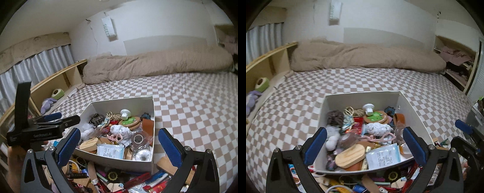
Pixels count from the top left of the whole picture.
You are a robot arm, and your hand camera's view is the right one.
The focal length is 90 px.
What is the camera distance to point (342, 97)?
334mm

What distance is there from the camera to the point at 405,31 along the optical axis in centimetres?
84.8

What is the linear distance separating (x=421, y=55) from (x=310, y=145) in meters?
1.24

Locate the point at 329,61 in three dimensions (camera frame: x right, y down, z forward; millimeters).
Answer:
(-312, -364, 737)

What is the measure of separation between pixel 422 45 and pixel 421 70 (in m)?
0.55

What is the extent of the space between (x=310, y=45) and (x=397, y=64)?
2.907 ft

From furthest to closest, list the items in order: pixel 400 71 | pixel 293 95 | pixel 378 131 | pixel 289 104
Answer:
pixel 400 71 → pixel 293 95 → pixel 289 104 → pixel 378 131

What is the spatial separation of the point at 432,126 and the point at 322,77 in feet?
2.58

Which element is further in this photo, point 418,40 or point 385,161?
point 418,40

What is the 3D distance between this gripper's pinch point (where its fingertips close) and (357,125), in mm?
197

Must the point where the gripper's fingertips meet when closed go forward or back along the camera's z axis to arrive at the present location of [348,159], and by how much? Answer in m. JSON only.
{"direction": "forward", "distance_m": 0.069}

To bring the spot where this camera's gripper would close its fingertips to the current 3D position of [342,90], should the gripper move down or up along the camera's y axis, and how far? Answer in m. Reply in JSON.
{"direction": "up", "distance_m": 0.099}

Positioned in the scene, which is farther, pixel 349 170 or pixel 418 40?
pixel 418 40

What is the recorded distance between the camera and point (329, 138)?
24.7 centimetres

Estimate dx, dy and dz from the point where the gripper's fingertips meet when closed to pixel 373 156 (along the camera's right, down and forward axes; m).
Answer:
(0.026, 0.111, 0.082)

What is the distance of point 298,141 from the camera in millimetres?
256

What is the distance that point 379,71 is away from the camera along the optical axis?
77.8 centimetres

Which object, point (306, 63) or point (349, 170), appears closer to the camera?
point (349, 170)

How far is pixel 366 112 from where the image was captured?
0.36 meters

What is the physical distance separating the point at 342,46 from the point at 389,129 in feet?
2.83

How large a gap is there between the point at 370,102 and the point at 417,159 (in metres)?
0.31

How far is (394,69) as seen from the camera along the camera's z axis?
844 millimetres

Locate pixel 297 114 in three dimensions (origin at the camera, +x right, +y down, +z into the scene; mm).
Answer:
(-328, 62, 357)

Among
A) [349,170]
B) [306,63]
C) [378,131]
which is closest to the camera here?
[349,170]

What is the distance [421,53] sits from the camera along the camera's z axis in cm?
87.1

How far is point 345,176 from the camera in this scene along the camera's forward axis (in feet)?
0.61

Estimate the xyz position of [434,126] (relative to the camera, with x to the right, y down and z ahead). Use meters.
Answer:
(0.360, 0.129, 0.349)
